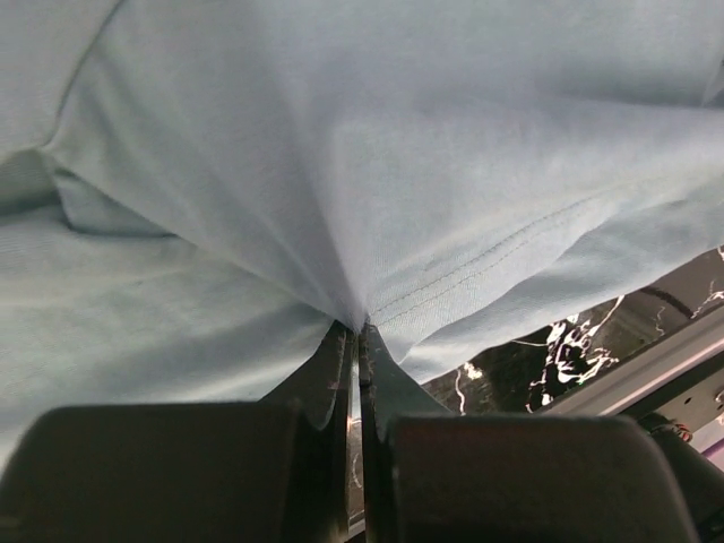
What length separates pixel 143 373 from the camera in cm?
13.7

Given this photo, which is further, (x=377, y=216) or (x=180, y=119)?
(x=377, y=216)

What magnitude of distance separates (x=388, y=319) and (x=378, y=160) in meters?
0.06

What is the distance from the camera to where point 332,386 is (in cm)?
8.8

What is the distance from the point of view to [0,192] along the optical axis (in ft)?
0.33

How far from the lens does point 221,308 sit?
137mm

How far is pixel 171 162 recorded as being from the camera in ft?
0.34

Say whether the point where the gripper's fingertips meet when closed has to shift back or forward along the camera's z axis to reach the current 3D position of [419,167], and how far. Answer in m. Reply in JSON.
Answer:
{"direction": "back", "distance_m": 0.019}

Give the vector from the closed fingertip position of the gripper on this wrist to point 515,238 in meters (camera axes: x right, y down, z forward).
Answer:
(0.057, -0.033, 0.011)

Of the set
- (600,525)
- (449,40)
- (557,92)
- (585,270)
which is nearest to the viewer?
(600,525)

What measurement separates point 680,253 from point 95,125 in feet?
0.74

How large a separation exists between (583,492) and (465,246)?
4.94 inches

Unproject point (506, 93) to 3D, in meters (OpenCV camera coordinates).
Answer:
(0.044, -0.056, 0.135)

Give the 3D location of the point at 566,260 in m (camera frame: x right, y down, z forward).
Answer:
(0.083, -0.006, 0.181)

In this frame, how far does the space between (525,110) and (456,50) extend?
3.1 cm

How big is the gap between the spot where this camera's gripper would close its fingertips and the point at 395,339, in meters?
0.02

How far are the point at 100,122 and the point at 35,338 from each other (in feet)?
0.21

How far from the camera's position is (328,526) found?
0.06 meters

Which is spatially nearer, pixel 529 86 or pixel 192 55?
pixel 192 55

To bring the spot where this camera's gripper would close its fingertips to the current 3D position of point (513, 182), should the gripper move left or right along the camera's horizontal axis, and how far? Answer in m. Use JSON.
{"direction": "right", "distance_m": 0.050}

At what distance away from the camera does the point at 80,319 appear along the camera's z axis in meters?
0.12

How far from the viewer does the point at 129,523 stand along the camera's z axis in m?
0.03

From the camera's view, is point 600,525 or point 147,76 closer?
point 600,525

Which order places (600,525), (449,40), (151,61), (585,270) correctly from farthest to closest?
(585,270)
(449,40)
(151,61)
(600,525)

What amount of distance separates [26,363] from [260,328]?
2.56 inches

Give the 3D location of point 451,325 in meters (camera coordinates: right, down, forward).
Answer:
(0.034, 0.019, 0.172)

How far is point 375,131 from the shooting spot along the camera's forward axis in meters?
0.12
